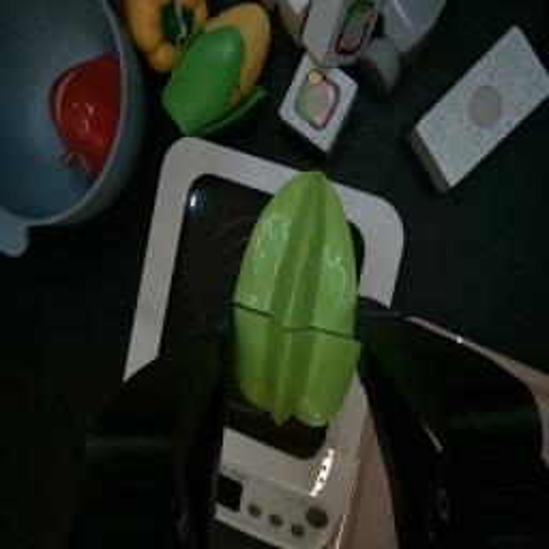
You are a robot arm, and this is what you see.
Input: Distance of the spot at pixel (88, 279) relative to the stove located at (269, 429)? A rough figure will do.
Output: In the real scene, the stove located at (269, 429) and the spot at pixel (88, 279) are separated by 17 cm, point to point.
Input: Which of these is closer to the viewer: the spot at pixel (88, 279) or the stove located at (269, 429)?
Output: In the depth comparison of the spot at pixel (88, 279) and the stove located at (269, 429), the closer one is the stove located at (269, 429).
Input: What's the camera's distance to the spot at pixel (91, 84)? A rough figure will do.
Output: Looking through the camera, the spot at pixel (91, 84) is about 22 cm away.
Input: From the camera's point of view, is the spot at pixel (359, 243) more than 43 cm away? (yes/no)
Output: no
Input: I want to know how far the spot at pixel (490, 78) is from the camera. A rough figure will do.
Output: In camera coordinates, the spot at pixel (490, 78) has a depth of 21 cm.
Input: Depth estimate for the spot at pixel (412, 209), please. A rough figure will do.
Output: Measured from the camera, the spot at pixel (412, 209) is 23 cm away.
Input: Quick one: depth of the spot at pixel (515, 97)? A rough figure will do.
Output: The estimated depth of the spot at pixel (515, 97) from the camera is 20 cm.
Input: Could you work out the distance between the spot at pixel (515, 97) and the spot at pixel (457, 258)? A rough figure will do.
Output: The spot at pixel (457, 258) lies at a distance from the spot at pixel (515, 97) of about 8 cm.
